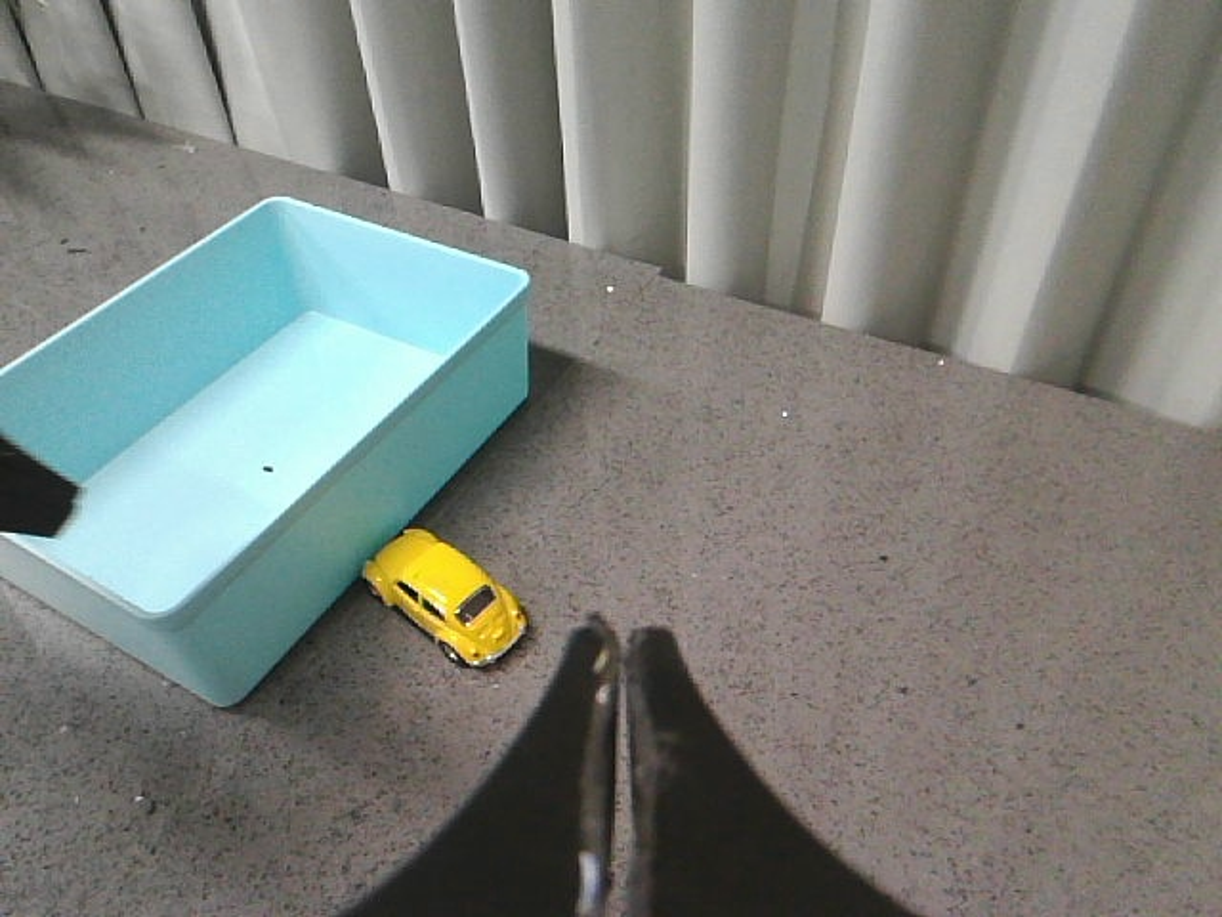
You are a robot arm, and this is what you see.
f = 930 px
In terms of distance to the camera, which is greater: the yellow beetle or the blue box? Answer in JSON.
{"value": "blue box"}
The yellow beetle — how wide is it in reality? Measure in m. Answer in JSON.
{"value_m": 0.046}
